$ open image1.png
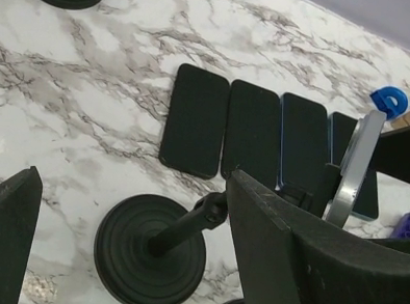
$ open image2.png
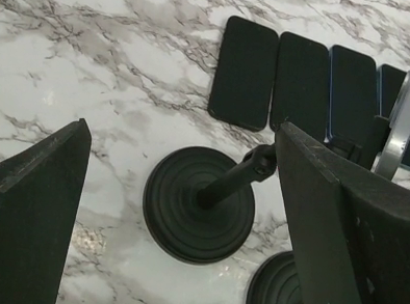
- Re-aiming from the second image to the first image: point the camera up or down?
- Up
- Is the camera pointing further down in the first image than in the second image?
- No
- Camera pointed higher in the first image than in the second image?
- Yes
